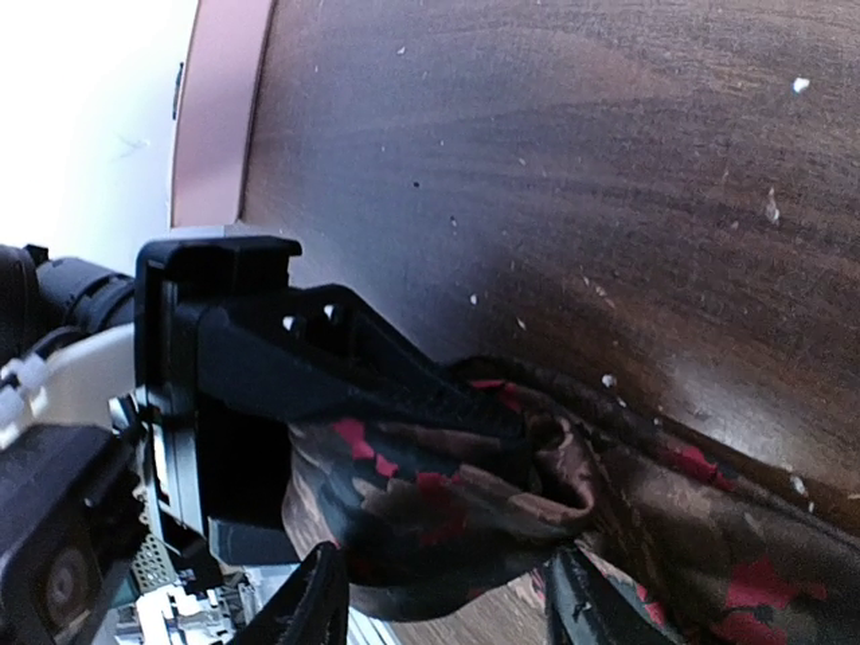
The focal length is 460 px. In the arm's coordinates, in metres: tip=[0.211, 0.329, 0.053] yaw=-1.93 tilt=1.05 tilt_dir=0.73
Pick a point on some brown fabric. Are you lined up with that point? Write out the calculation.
Brown fabric: at (718, 563)
Where the gripper would land if lowered straight down: (444, 564)
Offset right in the picture: about 0.046 m
Offset up in the picture: about 0.001 m
Picture right, in the arm's axes = (cos(yaw), sin(yaw)) = (cos(-1.93), sin(-1.93)) = (-0.352, -0.936)
Picture up, in the arm's axes = (-sin(yaw), cos(yaw)) = (0.936, -0.352)
Move = offset right * picture right + offset up * picture up = 0.046 * (-0.352, -0.936) + 0.001 * (0.936, -0.352) = (-0.015, -0.043) m
New position = tip + move = (0.211, 0.329) + (-0.015, -0.043) = (0.196, 0.286) m
Distance to move = sqrt((-0.015)^2 + (-0.043)^2) = 0.046 m
Lined up (within 0.02 m)? 0.046 >= 0.02, so no
